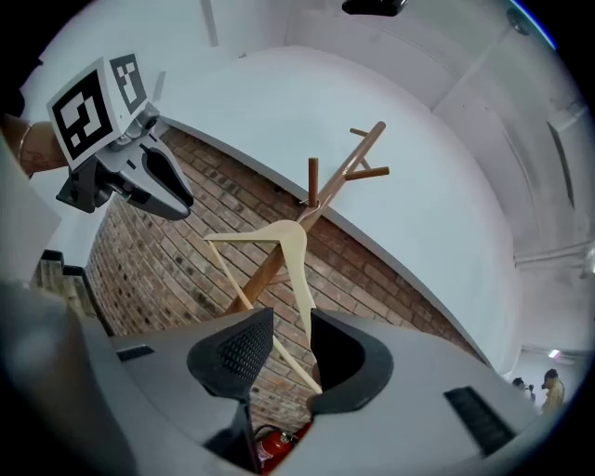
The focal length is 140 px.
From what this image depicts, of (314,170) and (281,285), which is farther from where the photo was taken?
(281,285)

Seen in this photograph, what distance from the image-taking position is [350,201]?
468 mm

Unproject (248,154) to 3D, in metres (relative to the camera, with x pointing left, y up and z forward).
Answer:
(0.184, 0.313, 0.474)

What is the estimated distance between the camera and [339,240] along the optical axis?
1.928 ft

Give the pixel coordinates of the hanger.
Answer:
[292, 246]

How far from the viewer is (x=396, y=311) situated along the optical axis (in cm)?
54.9

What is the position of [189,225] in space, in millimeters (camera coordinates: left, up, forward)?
(490, 54, 545)

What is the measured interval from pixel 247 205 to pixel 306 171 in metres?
0.29

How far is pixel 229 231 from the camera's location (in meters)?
0.56

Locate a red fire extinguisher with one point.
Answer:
(274,447)

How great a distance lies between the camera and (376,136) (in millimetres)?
323

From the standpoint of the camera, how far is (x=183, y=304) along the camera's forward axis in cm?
47.6

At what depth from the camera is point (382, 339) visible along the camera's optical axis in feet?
0.18

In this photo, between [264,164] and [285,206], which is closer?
[264,164]

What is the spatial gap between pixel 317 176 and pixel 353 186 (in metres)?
0.31

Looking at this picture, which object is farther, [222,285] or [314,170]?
[222,285]

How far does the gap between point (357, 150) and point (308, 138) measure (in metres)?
0.29

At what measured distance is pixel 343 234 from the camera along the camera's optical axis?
0.59 meters

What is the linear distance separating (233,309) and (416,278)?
2.077 feet
